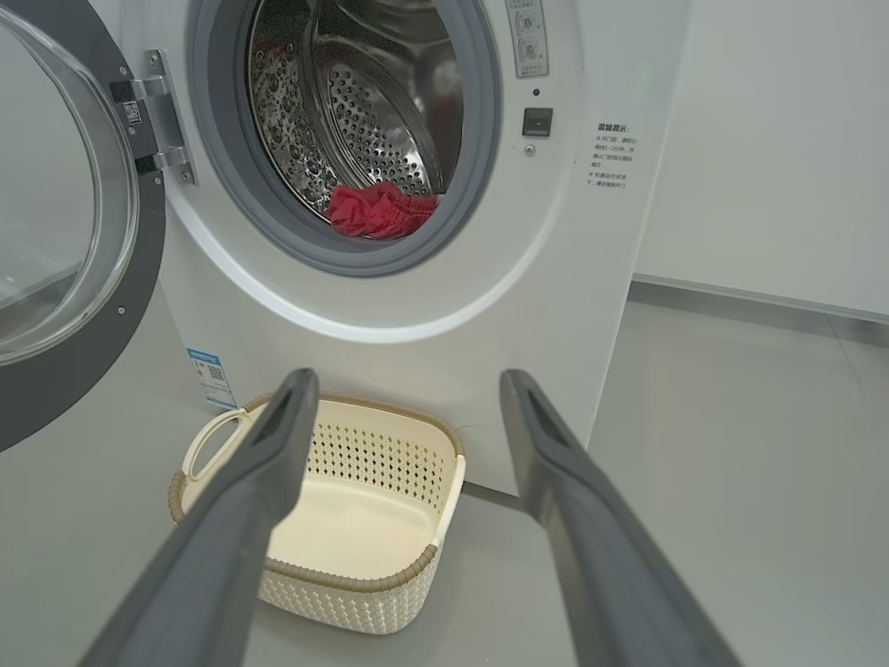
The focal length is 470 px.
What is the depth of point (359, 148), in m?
0.761
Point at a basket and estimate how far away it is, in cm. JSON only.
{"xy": [359, 538], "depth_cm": 55.7}
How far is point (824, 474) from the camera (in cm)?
61.1
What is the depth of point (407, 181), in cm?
75.7
